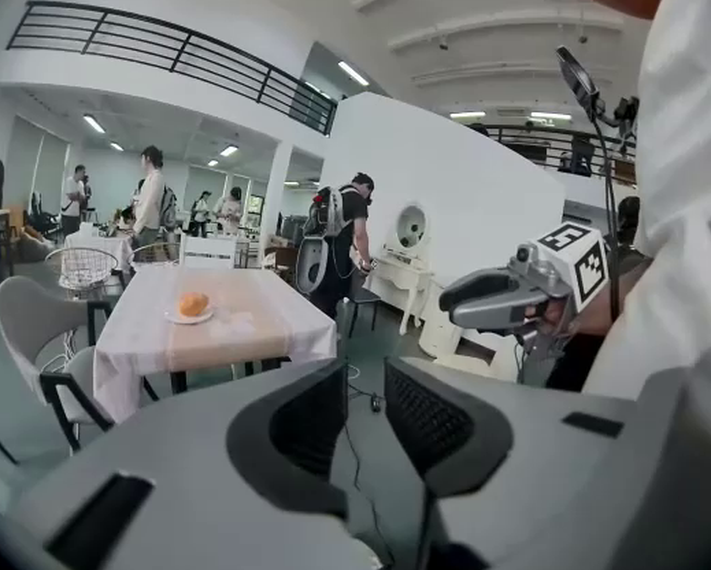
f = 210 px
which farther the spot at pixel x=543, y=265 or the spot at pixel x=513, y=124	The spot at pixel x=513, y=124.
camera depth of the spot at pixel x=411, y=124	2.48 m.
the spot at pixel x=445, y=107 vs the spot at pixel x=391, y=114 farther	The spot at pixel x=445, y=107.
more distant of the spot at pixel x=350, y=341 / the spot at pixel x=406, y=96	The spot at pixel x=406, y=96.
